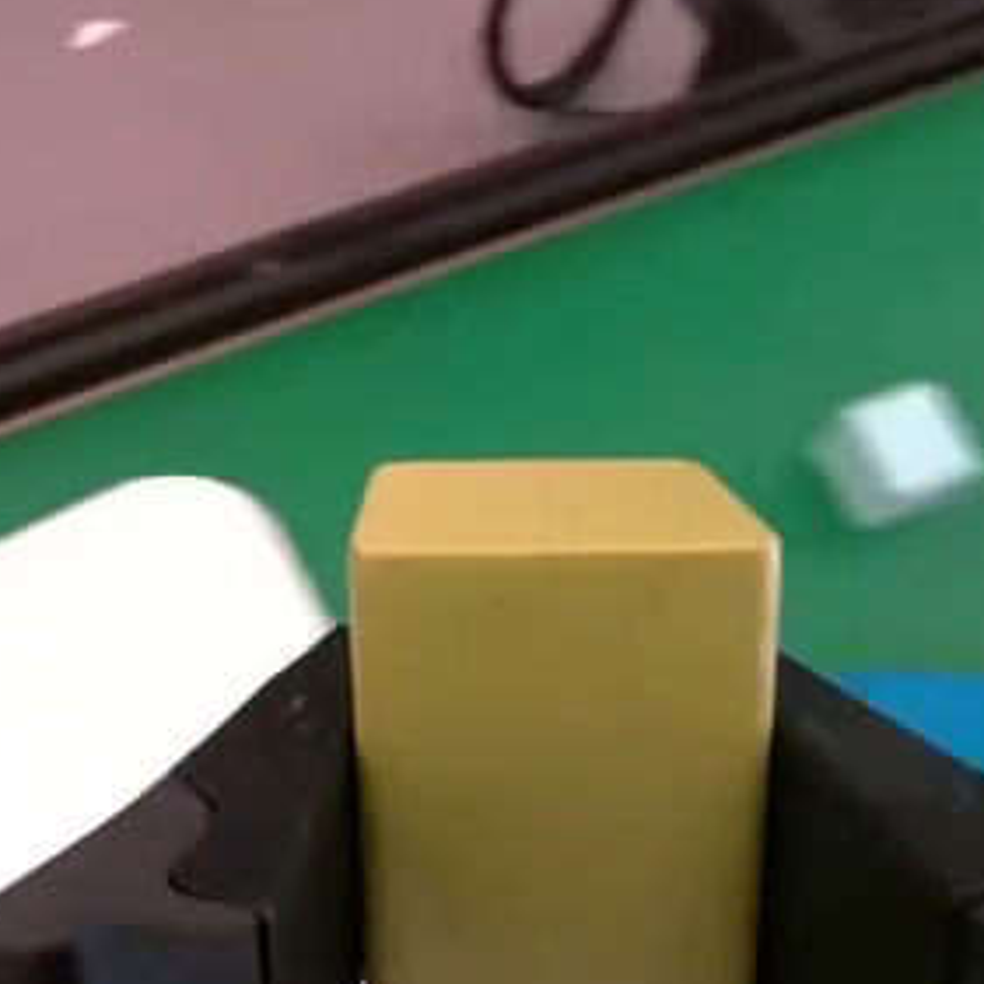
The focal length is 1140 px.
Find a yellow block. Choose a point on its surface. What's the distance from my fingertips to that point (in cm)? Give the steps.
Where the fingertips would meet: at (534, 698), depth ≈ 11.0 cm
Yellow block: at (565, 583), depth ≈ 7.5 cm
Ahead = object depth - fingertip depth = 7.5 - 11.0 = -3.5 cm
Right of the fingertips ≈ -0.1 cm
Down from the fingertips ≈ -1.4 cm
Total distance = √(ahead² + right² + down²) = √((-3.5)² + (-0.1)² + (-1.4)²) = 3.8 cm
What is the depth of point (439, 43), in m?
1.480
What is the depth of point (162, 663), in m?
0.244
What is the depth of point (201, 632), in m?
0.245
